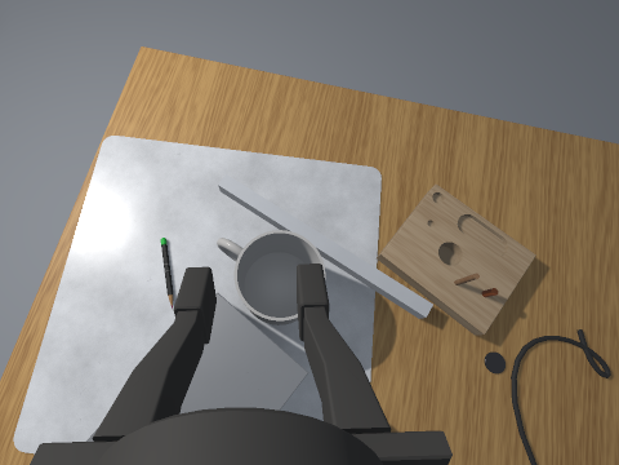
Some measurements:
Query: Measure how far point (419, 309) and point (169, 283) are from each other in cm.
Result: 30cm
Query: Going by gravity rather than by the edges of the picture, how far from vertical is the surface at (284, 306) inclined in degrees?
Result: 90 degrees
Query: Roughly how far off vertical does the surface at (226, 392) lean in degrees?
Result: 90 degrees
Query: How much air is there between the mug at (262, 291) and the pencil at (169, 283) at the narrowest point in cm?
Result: 7cm
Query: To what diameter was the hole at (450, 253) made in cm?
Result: 3cm
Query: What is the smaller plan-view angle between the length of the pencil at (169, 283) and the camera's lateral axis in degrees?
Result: 77 degrees
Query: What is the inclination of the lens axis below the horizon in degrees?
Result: 73 degrees
